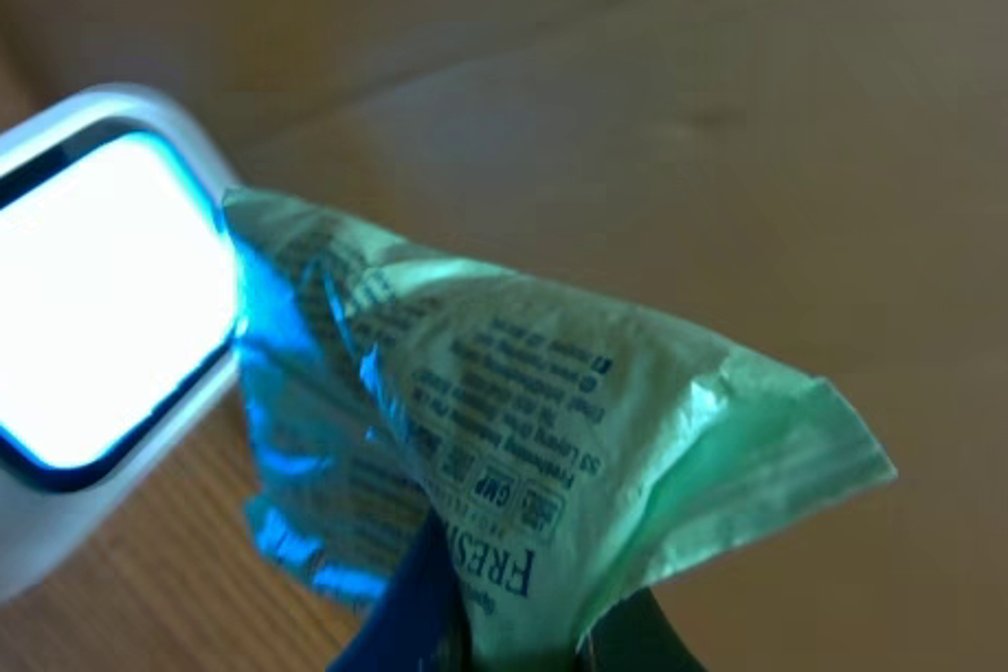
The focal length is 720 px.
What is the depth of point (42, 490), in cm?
16.6
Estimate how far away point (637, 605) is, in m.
0.065
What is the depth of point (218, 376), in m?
0.205
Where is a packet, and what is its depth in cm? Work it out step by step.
Pixel: (611, 444)
Edges: (470, 622), (575, 288)
Apparent size = √((575 - 470)² + (622 - 288)²) = 350 px
Real size ≈ 4.0 cm
Distance from the camera = focal length × real size / apparent size = 720 × 4.0 / 350 = 8.2 cm
